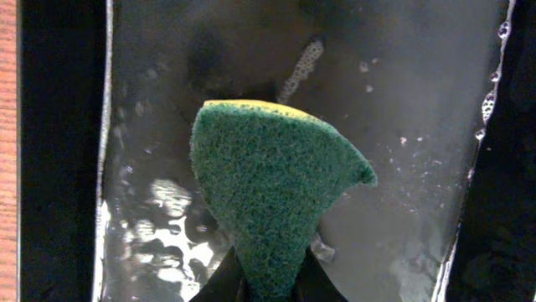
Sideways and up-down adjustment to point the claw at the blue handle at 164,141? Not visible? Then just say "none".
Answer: none
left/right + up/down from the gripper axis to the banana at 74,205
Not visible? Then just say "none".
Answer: none
